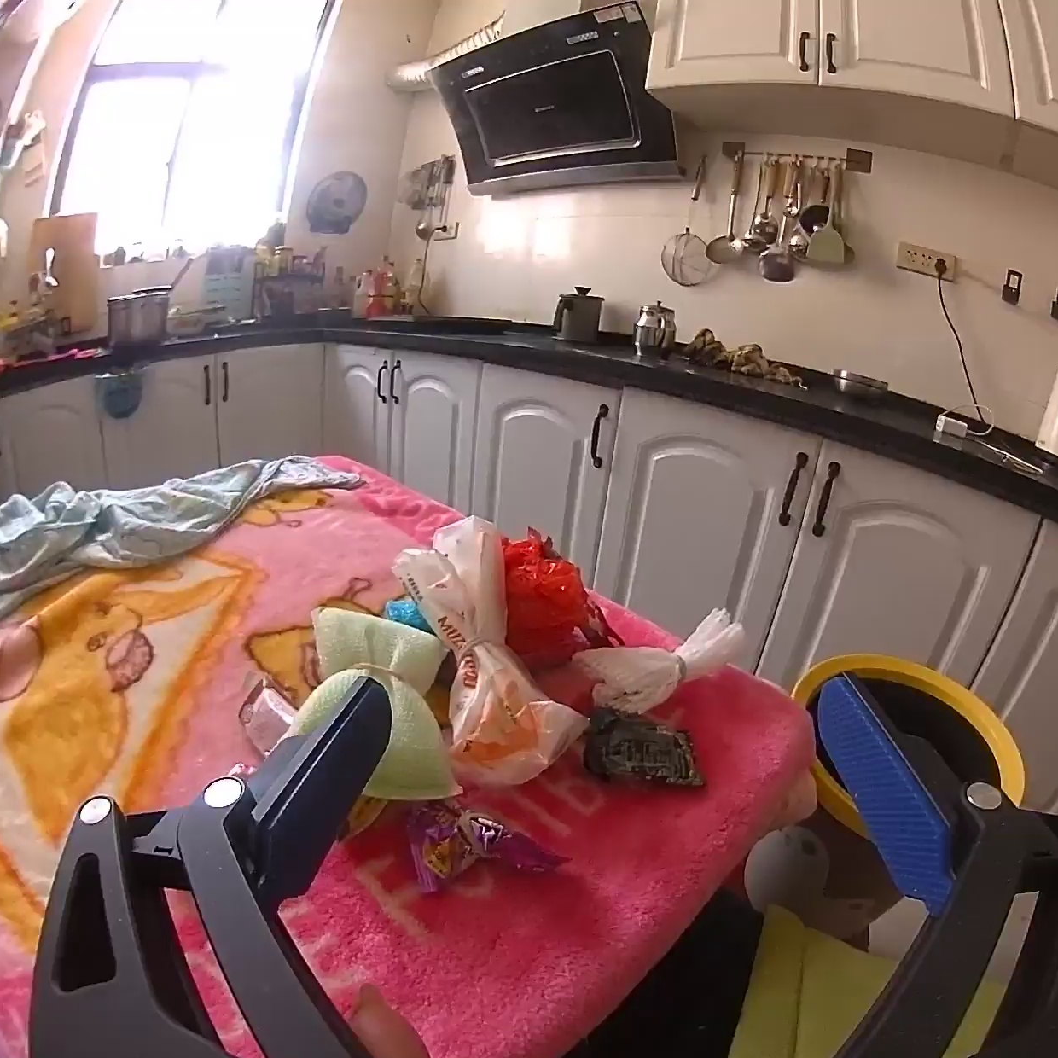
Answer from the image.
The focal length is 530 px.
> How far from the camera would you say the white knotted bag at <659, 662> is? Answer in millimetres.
348 millimetres.
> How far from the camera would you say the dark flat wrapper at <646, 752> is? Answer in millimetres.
294 millimetres.
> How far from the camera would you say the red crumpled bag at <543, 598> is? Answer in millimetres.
335 millimetres.
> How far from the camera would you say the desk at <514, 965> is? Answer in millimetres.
175 millimetres.
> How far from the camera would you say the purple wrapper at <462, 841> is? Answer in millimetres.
220 millimetres.
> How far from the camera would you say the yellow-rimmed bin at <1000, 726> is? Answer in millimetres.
421 millimetres.
